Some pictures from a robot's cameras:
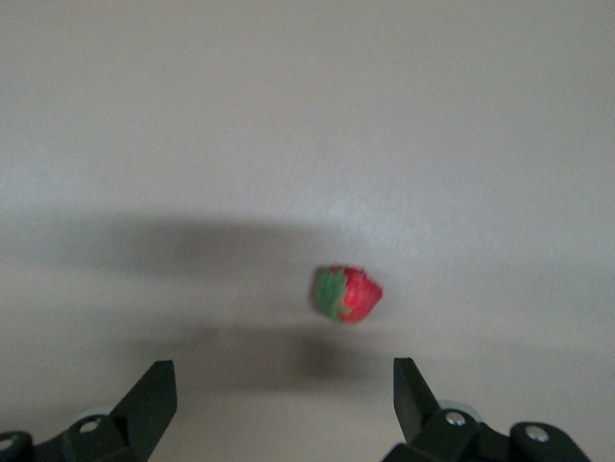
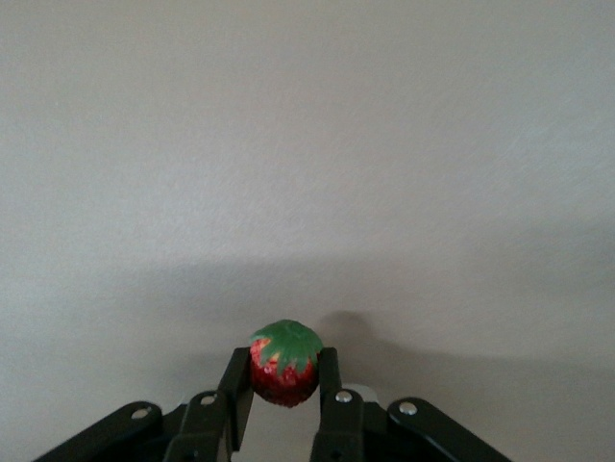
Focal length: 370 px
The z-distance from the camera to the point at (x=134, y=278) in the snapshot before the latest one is 21 centimeters.
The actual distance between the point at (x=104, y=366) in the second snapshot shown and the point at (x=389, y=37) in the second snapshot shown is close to 25 centimeters.
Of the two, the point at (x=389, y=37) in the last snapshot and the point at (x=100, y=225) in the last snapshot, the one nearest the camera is the point at (x=389, y=37) in the last snapshot.
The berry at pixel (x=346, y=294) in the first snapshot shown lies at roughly 19 centimeters from the camera.
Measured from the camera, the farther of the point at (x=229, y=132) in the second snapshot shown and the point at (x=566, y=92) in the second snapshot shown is the point at (x=229, y=132) in the second snapshot shown.
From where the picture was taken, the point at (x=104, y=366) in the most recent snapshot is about 23 centimeters away.
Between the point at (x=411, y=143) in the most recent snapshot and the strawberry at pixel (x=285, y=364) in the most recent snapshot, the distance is 11 centimeters.
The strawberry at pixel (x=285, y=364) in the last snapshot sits 14 centimeters from the camera.
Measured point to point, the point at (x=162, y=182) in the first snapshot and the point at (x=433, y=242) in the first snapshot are 16 centimeters apart.
